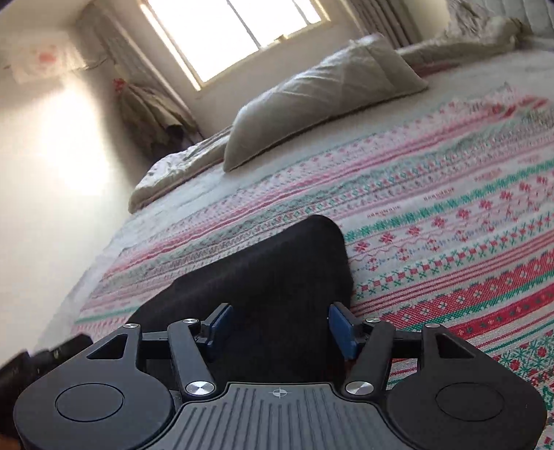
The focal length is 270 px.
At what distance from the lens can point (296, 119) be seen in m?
0.748

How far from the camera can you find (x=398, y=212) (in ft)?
0.902

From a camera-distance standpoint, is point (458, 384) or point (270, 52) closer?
point (458, 384)

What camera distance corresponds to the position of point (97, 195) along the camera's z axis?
1.747m

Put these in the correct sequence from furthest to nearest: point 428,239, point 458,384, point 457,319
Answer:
point 428,239, point 457,319, point 458,384

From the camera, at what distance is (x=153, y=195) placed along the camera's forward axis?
1.211 meters

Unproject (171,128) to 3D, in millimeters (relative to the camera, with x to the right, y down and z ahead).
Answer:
(-913, -851, 2164)

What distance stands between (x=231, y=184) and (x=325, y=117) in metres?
0.320

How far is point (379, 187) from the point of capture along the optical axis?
1.094ft

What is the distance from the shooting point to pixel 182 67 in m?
2.190

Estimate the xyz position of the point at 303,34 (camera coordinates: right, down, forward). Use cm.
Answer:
(20.7, -162.2, 190.7)

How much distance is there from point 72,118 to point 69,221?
0.908 metres

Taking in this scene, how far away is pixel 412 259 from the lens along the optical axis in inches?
8.45

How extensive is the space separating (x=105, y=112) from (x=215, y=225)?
7.570ft

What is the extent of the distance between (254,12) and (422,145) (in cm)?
235.0

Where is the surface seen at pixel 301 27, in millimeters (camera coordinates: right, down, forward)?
(193, -1695, 1892)

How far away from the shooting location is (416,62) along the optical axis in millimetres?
742

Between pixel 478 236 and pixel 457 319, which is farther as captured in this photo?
pixel 478 236

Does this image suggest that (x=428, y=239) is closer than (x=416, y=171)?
Yes

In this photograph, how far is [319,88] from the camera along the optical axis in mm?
705

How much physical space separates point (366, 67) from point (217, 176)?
1.894ft

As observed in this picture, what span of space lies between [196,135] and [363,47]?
1991 millimetres

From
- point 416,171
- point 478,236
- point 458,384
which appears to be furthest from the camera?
point 416,171
